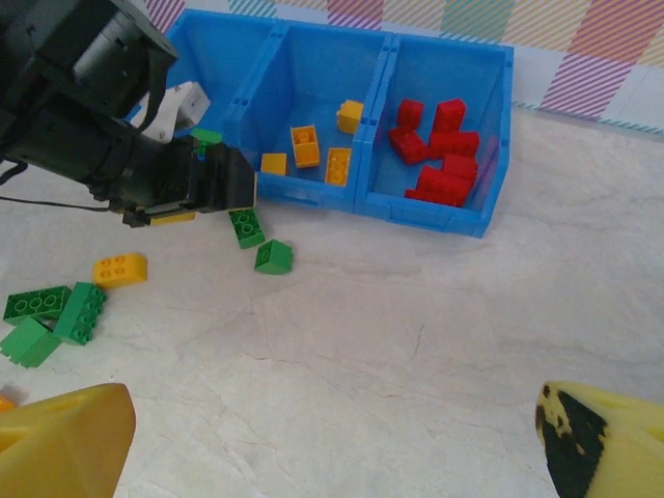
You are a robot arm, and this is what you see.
- Lateral shift needed to align the end effector with the yellow brick at (120, 270) (cm)?
- Left: 24.3 cm
- From fingertips to the green brick at (77, 322), what's the distance (cm)?
- 43.5 cm
- If the end effector travels 79 cm straight along where it's pointed, does it stop short of the yellow brick at (120, 270)? Yes or no?
- No
